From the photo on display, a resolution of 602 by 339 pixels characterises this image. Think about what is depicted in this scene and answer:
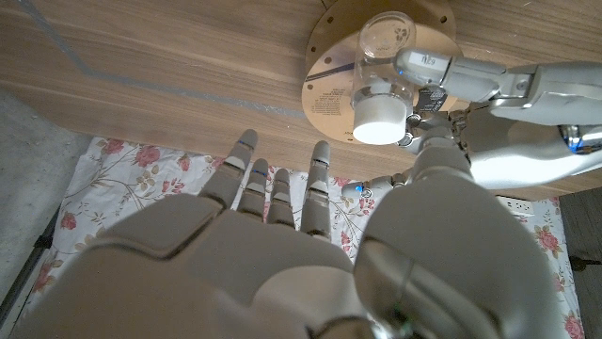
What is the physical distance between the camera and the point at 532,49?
0.27 meters

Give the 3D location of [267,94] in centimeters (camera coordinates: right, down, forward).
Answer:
(-6.6, -13.5, 37.3)

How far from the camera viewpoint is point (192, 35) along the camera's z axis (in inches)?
11.29

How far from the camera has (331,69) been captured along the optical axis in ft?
0.78

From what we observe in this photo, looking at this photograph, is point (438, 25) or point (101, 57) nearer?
point (438, 25)

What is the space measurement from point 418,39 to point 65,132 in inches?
32.37

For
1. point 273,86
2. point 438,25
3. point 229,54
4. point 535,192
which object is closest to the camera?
point 438,25

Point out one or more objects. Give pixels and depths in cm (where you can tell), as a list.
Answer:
- white cap [380,120]
- clear medicine bottle [385,56]
- wooden reel [329,89]: 26.5 cm

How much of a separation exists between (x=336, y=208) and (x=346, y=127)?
36.5cm

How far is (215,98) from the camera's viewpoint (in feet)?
1.29

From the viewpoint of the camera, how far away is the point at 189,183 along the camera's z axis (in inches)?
23.51

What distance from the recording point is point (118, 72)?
35.6 cm

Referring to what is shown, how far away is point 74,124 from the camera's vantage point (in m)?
0.52

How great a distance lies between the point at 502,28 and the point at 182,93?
1.587 feet

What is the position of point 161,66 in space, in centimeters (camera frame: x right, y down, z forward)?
(-23.2, -16.4, 33.8)

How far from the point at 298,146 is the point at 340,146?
10.2 cm

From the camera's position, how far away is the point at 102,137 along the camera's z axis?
0.57 metres

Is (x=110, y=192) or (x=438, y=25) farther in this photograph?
(x=110, y=192)
